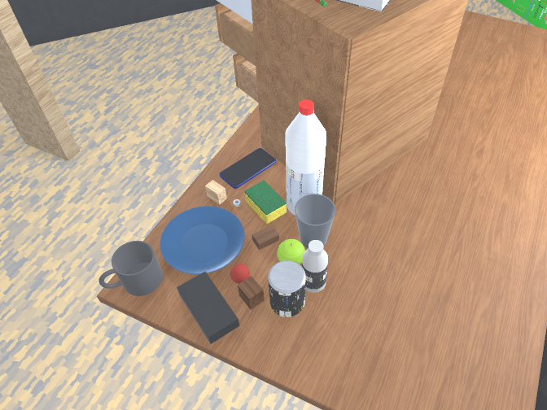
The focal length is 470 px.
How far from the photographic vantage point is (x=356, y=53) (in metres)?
0.85

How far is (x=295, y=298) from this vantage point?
0.92m

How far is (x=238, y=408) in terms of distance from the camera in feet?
5.06

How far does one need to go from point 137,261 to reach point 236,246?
0.22 metres

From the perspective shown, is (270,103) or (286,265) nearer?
(286,265)

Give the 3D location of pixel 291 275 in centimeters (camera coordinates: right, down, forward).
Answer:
(3.4, 13.8, 92.2)

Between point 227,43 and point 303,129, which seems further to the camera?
point 227,43

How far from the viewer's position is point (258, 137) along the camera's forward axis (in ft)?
4.40

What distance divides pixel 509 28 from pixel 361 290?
4.151 ft

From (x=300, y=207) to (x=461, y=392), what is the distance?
1.629 feet

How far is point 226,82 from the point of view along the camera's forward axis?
2.66 m

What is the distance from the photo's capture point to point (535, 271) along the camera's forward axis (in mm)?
1029

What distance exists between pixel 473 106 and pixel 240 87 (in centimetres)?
71.2

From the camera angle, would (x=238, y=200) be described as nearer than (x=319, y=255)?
No

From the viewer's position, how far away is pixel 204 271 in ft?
3.42

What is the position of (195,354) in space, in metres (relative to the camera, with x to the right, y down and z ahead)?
(-0.270, 0.521, 1.668)

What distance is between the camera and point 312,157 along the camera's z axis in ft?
3.27
